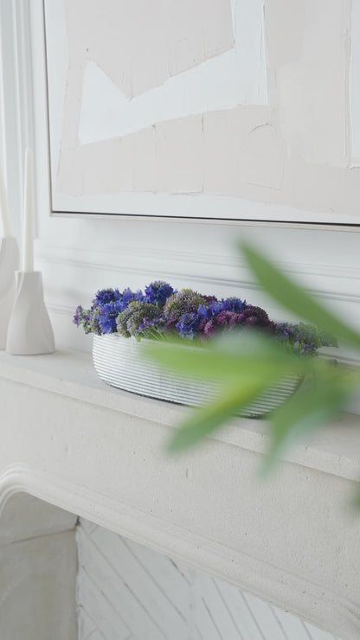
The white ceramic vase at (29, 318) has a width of 7.2 cm.
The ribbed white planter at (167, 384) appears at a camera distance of 185.4 cm.
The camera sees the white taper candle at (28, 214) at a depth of 223.9 cm.
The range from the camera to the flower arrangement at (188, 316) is 179.9 cm.
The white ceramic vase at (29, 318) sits 221.9 cm from the camera.
